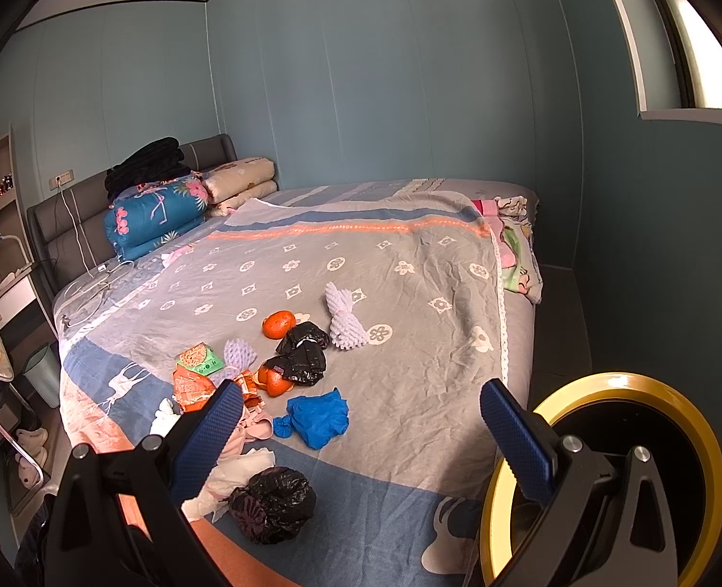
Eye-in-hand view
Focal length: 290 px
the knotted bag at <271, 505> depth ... 18.8 centimeters.
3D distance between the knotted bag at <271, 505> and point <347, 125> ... 194.1 centimeters.
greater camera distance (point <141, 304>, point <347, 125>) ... Point <347, 125>.
